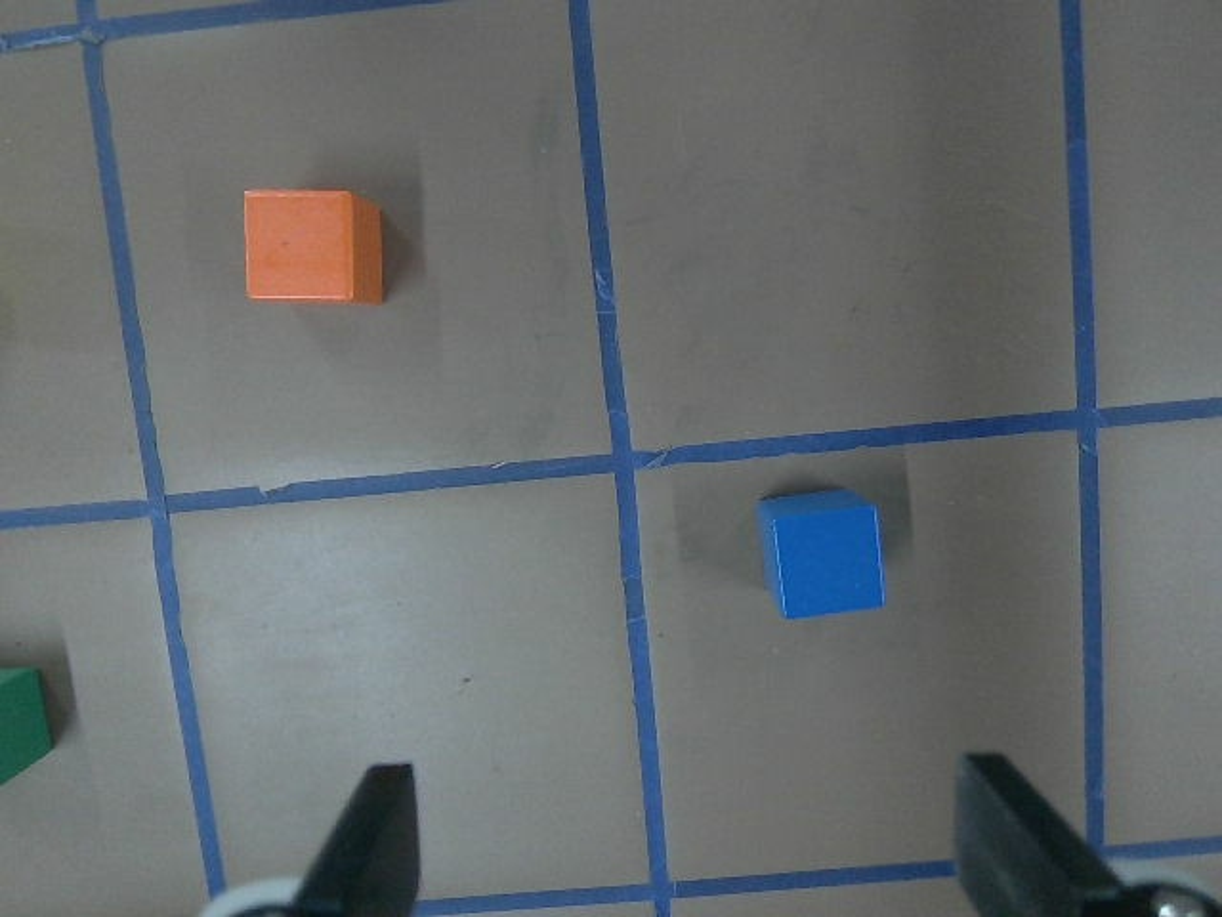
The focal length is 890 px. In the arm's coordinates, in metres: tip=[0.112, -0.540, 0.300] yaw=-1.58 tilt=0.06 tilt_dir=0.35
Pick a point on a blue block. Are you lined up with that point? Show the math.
Blue block: pixel (821, 535)
Where the gripper would land: (651, 535)
Error right in the picture ≈ 0.078 m
Error up in the picture ≈ 0.007 m
Picture right, in the arm's axes = (cos(yaw), sin(yaw)) = (cos(-1.58), sin(-1.58)) = (-0.009, -1.000)
Picture up, in the arm's axes = (-sin(yaw), cos(yaw)) = (1.000, -0.009)
Move = error right · picture right + error up · picture up = 0.078 · (-0.009, -1.000) + 0.007 · (1.000, -0.009) = (0.006, -0.078) m
New position = tip + move = (0.112, -0.540) + (0.006, -0.078) = (0.118, -0.618) m
Length of the move = √(0.006² + (-0.078)²) = 0.078 m
Lined up (within 0.02 m)? 0.078 ≥ 0.02, so no
